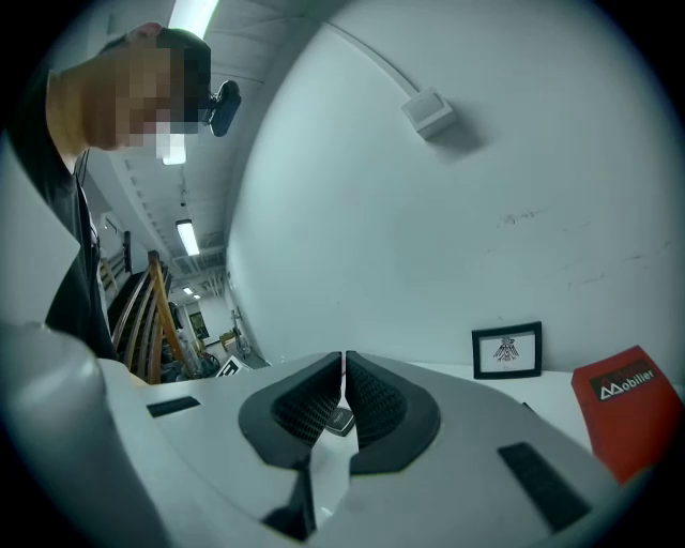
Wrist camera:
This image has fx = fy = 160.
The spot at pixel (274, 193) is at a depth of 806 millimeters.
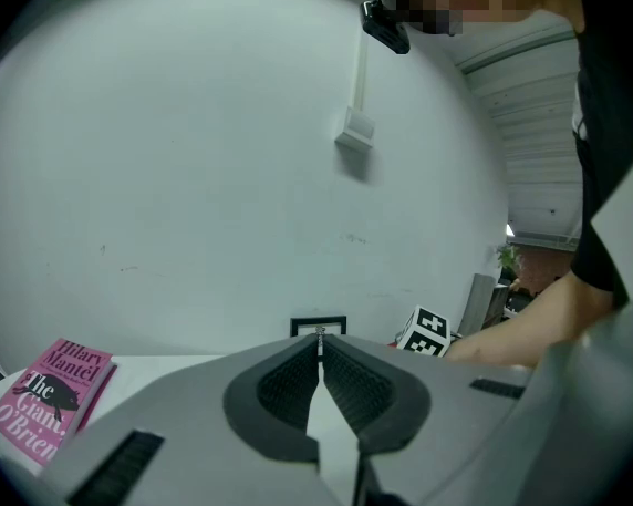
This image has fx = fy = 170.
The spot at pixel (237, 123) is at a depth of 276 millimeters.
